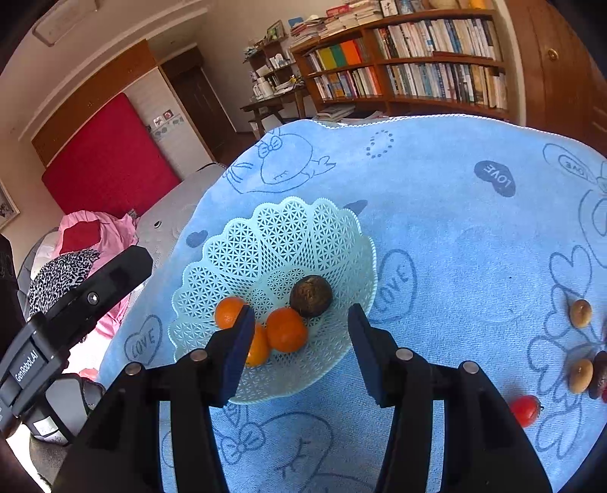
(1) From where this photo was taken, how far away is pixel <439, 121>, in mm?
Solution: 320 mm
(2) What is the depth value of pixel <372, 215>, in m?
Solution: 0.269 m
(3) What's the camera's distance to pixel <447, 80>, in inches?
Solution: 31.7 in
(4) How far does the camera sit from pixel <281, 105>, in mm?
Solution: 2723 mm
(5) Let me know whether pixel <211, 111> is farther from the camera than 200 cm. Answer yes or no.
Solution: yes
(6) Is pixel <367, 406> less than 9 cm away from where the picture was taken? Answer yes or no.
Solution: no
